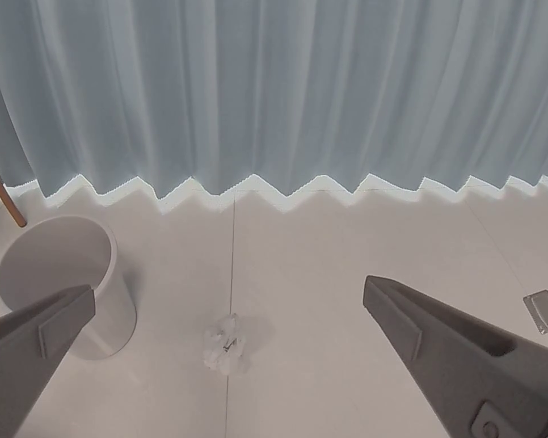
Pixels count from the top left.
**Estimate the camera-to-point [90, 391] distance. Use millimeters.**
490

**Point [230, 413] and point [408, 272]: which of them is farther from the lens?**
point [408, 272]

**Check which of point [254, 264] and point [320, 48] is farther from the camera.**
point [254, 264]

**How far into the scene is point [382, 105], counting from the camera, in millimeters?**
677

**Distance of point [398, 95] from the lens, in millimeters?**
689

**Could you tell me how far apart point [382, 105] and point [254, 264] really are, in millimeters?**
504

